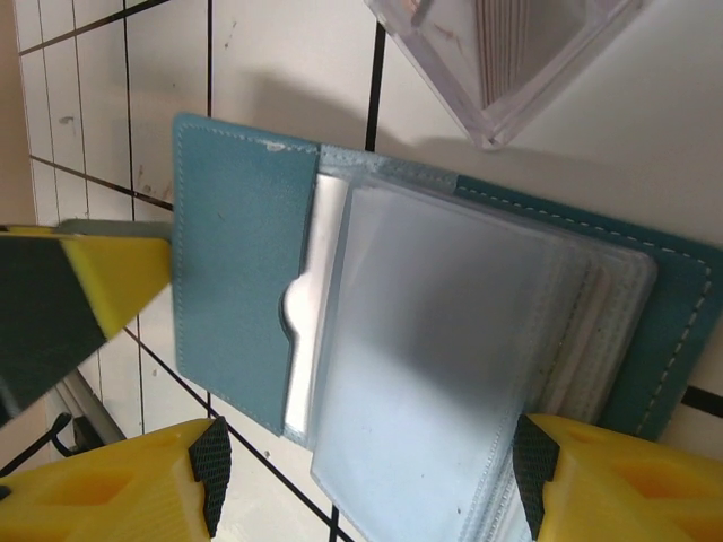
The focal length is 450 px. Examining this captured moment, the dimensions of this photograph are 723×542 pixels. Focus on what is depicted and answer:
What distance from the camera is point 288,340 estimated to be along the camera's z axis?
0.475 feet

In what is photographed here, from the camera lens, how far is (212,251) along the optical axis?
0.154m

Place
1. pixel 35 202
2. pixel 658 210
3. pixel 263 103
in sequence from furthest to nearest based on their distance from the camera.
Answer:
pixel 35 202, pixel 263 103, pixel 658 210

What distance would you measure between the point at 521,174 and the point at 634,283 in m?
0.034

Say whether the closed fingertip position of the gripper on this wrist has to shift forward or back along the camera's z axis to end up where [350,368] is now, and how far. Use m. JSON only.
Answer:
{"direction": "forward", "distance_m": 0.025}

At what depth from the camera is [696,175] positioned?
0.078 m

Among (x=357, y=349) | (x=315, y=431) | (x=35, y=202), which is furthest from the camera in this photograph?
(x=35, y=202)

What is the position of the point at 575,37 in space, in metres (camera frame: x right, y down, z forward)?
(0.042, -0.047, 0.087)

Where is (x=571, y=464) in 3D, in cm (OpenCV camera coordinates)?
(3.3, 2.9, 6.9)

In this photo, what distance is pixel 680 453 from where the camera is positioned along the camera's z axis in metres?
0.070

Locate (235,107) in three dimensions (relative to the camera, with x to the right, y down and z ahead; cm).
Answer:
(-5.1, -6.8, 18.0)

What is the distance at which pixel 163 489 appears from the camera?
0.216ft

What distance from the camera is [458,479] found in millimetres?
100

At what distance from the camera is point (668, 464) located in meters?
0.068

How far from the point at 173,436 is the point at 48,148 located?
454 millimetres

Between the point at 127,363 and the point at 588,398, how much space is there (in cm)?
32.8

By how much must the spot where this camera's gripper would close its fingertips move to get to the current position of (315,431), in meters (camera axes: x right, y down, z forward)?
(-0.017, 0.015, 0.049)

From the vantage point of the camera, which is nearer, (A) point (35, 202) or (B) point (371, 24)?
(B) point (371, 24)

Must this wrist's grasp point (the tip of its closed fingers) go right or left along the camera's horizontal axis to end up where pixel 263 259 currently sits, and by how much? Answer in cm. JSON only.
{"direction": "left", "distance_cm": 3.3}

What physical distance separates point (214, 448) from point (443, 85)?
0.098 meters

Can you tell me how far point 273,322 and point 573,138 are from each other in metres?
0.101

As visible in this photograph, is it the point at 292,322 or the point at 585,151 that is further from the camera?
the point at 292,322

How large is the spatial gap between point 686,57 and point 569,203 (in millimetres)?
31

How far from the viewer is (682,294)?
80 mm

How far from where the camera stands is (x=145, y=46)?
23.5 cm

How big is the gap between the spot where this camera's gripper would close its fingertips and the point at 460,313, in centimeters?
3.2

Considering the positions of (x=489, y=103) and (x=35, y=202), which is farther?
(x=35, y=202)
